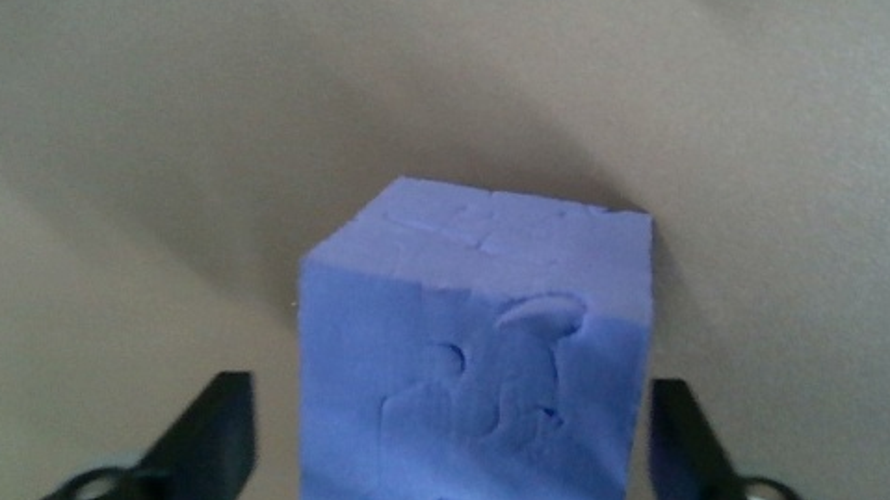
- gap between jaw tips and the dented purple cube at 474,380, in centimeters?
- About 4.7 cm straight-line.
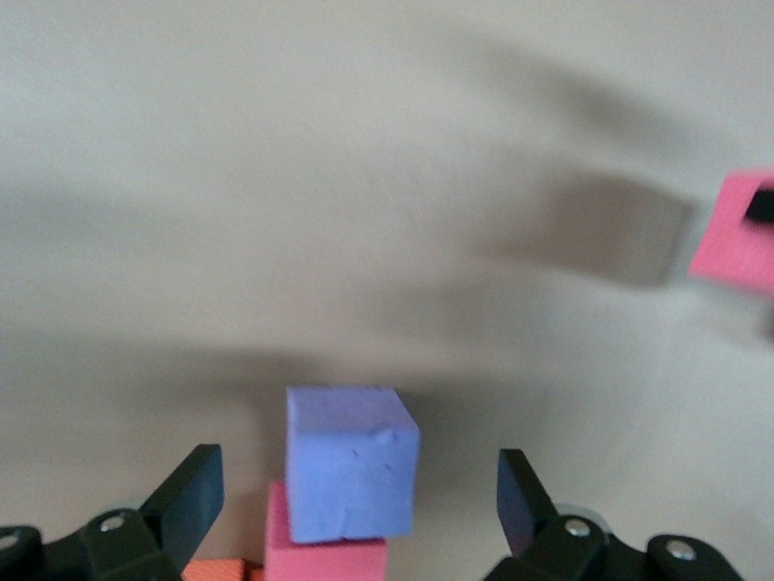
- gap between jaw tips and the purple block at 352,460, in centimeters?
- About 4.7 cm straight-line.
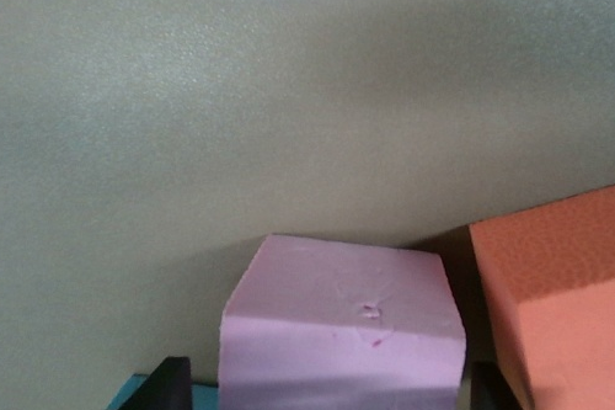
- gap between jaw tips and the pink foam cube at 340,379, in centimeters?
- About 4.3 cm straight-line.
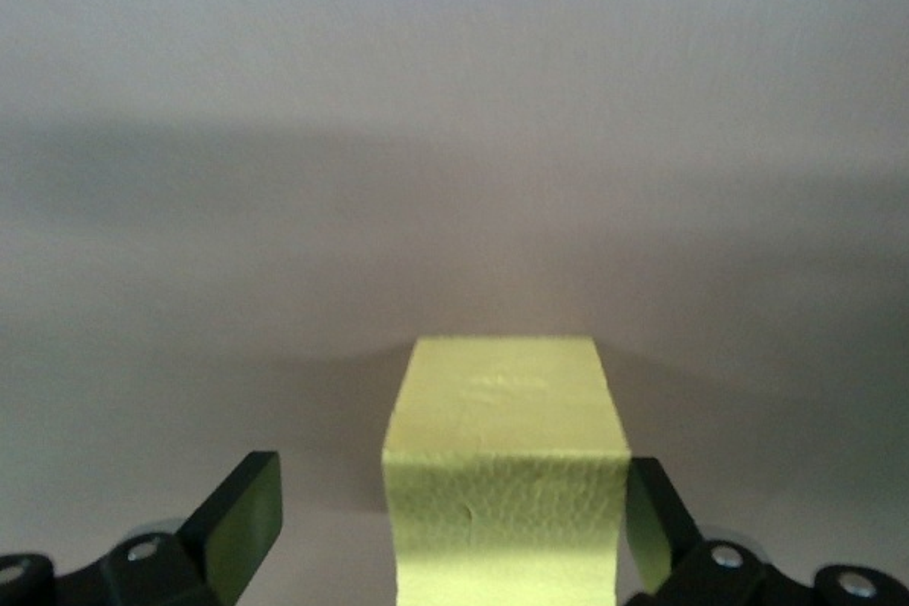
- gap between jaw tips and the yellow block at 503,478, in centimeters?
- About 3.1 cm straight-line.
